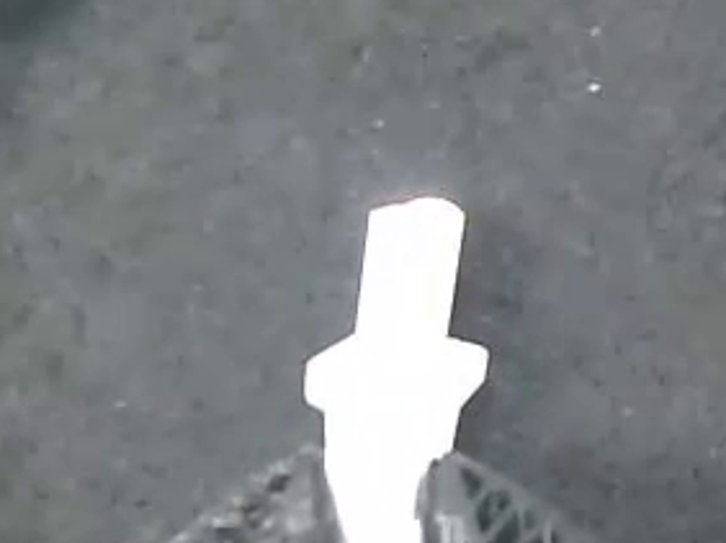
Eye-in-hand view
depth to the surface at (x=191, y=81) - 13.0 cm
depth reading for the white two-prong plug at (x=400, y=343) - 11.9 cm
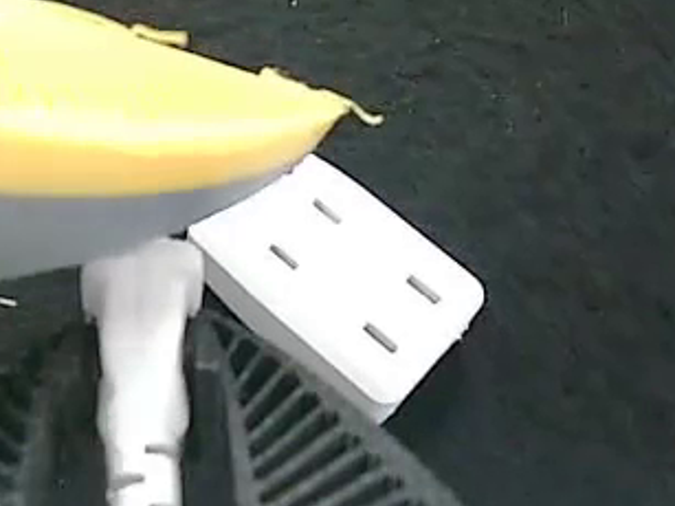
depth to the white two-prong plug at (x=139, y=390) - 11.7 cm
depth reading for the socket at (x=344, y=280) - 17.2 cm
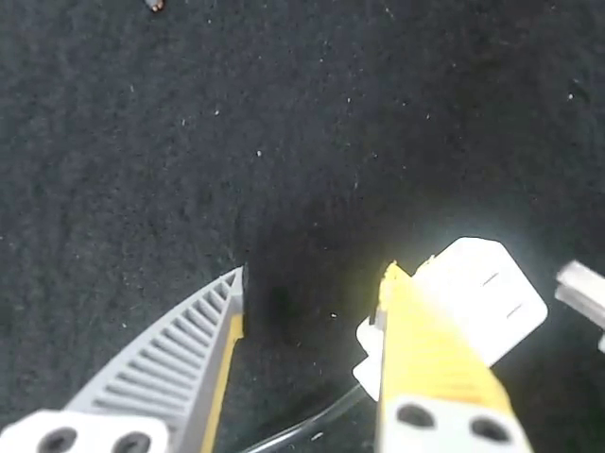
depth to the surface at (x=564, y=59) - 14.4 cm
depth reading for the outlet block at (x=492, y=288) - 11.8 cm
